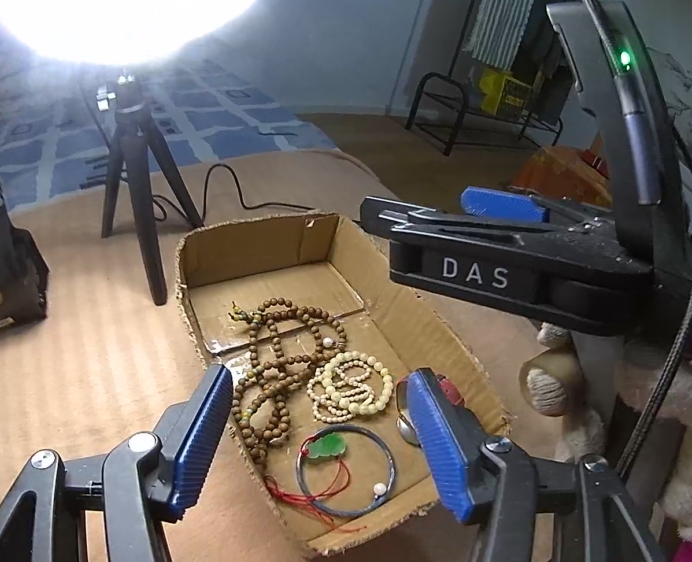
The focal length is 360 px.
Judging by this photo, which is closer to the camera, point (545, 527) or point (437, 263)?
point (437, 263)

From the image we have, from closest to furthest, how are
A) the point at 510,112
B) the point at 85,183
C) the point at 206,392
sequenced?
the point at 206,392, the point at 85,183, the point at 510,112

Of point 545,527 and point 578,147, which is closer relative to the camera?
point 545,527

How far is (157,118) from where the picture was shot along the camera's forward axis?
2.053 feet

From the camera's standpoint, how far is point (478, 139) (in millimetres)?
2073

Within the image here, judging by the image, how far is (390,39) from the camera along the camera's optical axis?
1.635 meters

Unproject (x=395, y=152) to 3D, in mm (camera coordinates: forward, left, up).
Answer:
(1568, -237, 594)

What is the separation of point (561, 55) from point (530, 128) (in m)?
1.246

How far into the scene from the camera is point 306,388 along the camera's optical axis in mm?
270

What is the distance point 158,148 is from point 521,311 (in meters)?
0.316

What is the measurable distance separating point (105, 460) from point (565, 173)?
1.678 meters

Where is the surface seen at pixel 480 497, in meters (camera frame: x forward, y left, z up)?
(0.064, -0.030, -0.047)

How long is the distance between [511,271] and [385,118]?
2.075m

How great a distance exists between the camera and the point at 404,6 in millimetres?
1499

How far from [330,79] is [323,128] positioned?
0.327m

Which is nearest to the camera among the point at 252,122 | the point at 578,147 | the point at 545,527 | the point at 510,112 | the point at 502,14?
the point at 545,527

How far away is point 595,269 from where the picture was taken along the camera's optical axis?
72mm

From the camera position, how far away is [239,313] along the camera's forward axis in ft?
0.966

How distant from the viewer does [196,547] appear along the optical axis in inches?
6.43

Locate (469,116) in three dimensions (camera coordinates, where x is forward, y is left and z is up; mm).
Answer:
(2171, -867, 1126)

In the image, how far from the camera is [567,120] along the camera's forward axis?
2.383 metres

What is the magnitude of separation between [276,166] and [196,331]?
35.9 cm

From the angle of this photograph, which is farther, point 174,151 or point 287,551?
point 174,151
